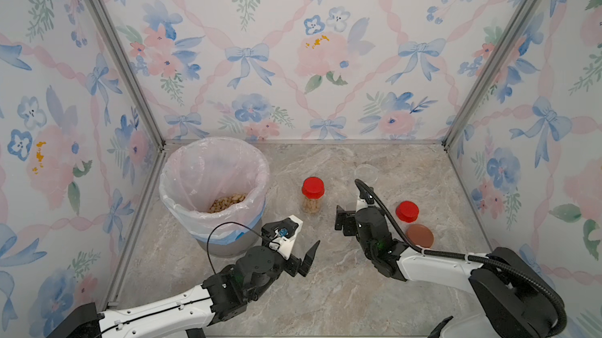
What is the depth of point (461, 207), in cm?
104.6
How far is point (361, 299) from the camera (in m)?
0.849
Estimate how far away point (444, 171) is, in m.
1.140
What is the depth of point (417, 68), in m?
1.020
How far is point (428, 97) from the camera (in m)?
1.111
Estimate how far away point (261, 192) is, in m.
0.740
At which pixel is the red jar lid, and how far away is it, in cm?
(407, 211), 101.3 cm
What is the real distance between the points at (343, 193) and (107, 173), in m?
0.768
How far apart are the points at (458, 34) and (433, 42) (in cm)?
7.2
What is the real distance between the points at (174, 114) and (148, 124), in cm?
10.4
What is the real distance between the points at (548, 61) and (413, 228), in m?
0.586
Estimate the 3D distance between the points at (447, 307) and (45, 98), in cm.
112.9
